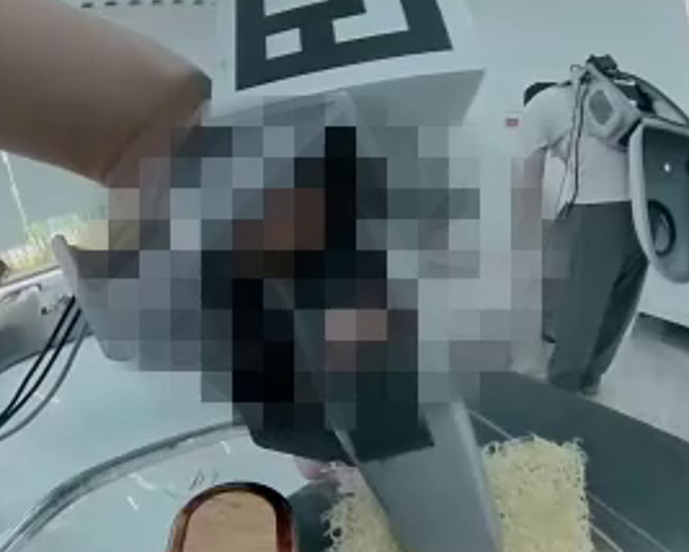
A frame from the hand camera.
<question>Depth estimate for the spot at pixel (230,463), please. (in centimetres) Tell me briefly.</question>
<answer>The camera is separated from the spot at pixel (230,463) by 20.6 centimeters.</answer>
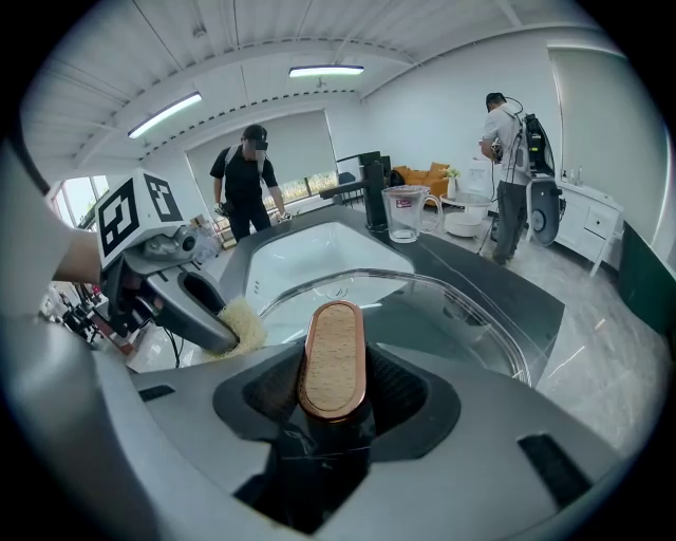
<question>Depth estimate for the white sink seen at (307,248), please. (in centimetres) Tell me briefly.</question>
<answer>The camera is separated from the white sink seen at (307,248) by 54.8 centimeters.</answer>
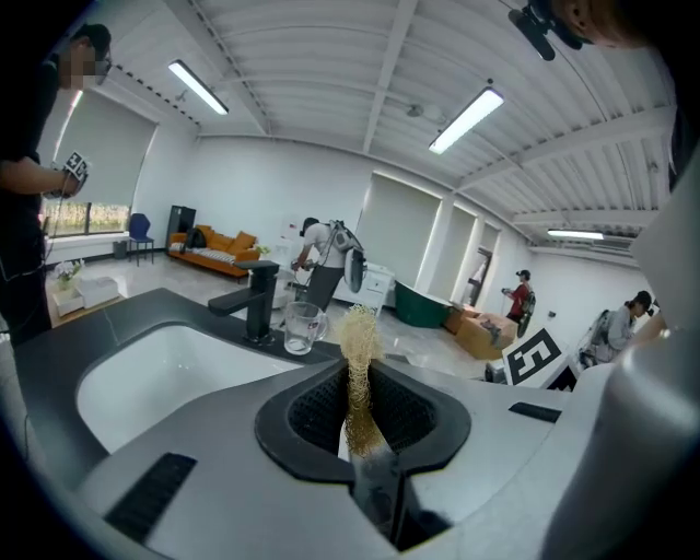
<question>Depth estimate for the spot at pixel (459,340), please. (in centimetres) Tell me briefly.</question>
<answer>The camera is separated from the spot at pixel (459,340) by 247.5 centimeters.</answer>
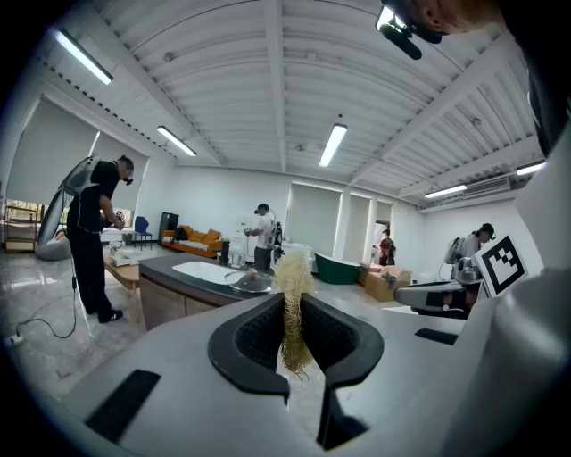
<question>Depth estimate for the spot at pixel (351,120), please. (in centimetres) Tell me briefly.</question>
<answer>The camera is separated from the spot at pixel (351,120) by 169.3 centimeters.</answer>
